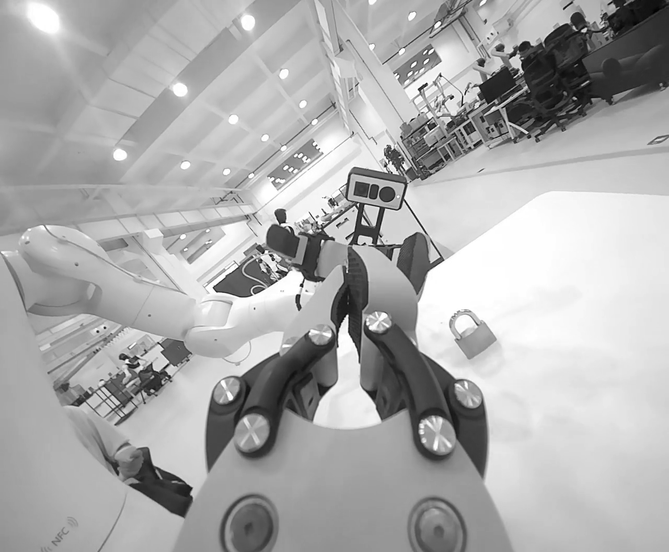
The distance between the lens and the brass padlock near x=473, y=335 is 31 centimeters.
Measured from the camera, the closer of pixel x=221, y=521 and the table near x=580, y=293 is pixel x=221, y=521.
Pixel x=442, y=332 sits 40 centimeters from the camera.
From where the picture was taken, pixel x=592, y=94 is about 282 centimeters away.
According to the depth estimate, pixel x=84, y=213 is 375 centimeters from the camera.
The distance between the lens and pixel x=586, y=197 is 43 centimeters.
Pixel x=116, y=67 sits 239 centimeters from the camera.
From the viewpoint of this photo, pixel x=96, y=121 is 274 centimeters away.
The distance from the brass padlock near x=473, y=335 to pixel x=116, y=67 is 390 centimeters.
